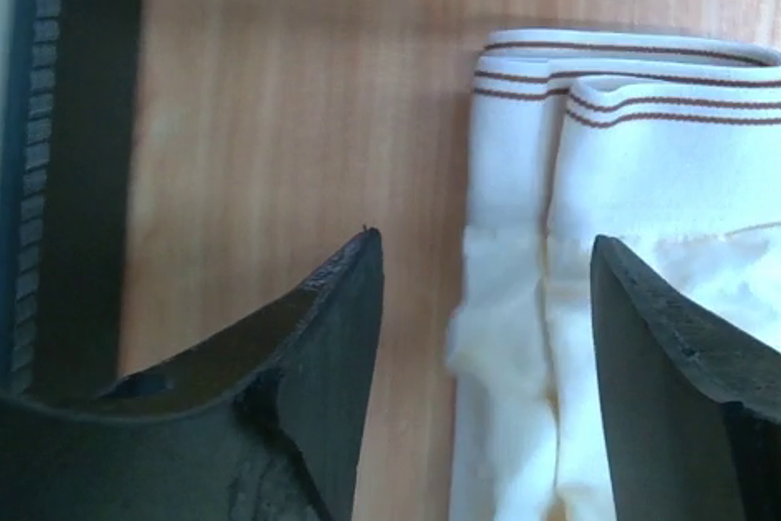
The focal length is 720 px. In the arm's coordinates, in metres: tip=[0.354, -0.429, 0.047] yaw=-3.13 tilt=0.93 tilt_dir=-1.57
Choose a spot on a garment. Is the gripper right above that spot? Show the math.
Garment: pixel (644, 133)
Spot straight below the gripper: (486, 246)
Error right in the image ≈ 0.032 m
Error up in the image ≈ 0.025 m
Image right, in the arm's axes = (cos(yaw), sin(yaw)) = (cos(-3.13), sin(-3.13)) = (-1.000, -0.012)
Image up, in the arm's axes = (-sin(yaw), cos(yaw)) = (0.012, -1.000)
Move = error right × image right + error up × image up = 0.032 × (-1.000, -0.012) + 0.025 × (0.012, -1.000) = (-0.032, -0.025) m
Goal = tip + move = (0.354, -0.429) + (-0.032, -0.025) = (0.322, -0.454) m
Length of the move = √((-0.032)² + (-0.025)²) = 0.041 m
Lined up (within 0.02 m)? 0.041 ≥ 0.02, so no
